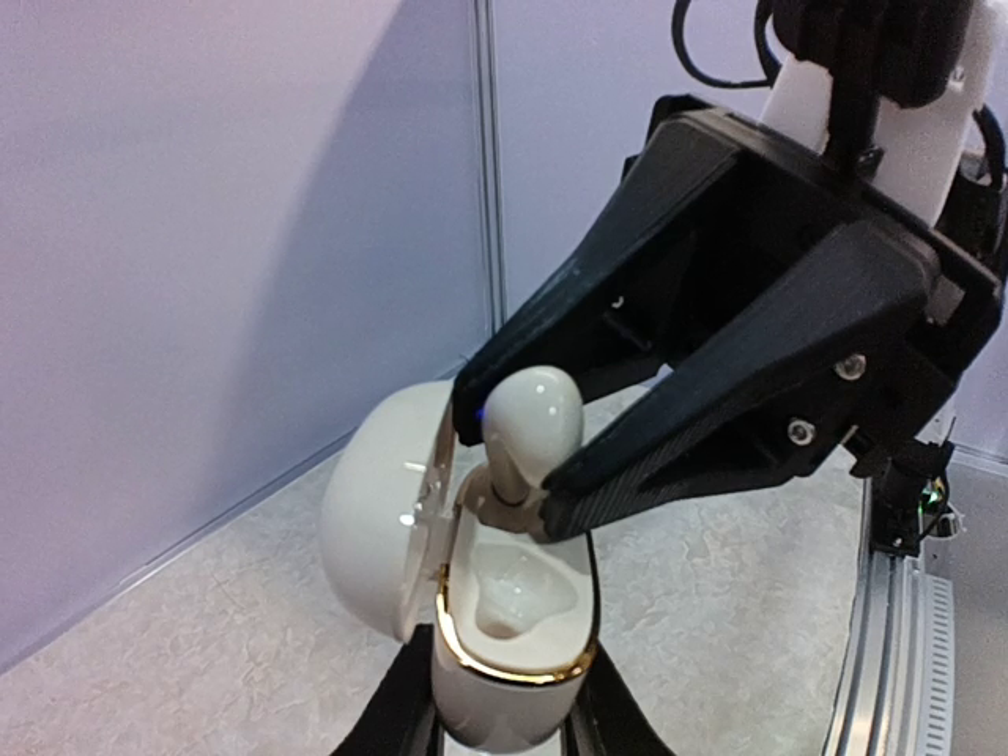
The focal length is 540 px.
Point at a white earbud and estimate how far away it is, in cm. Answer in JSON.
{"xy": [533, 413], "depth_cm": 8.3}
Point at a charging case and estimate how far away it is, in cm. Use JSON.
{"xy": [512, 599], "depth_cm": 6.9}
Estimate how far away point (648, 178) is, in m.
0.102
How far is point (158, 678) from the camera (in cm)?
40.0
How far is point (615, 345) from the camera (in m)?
0.128
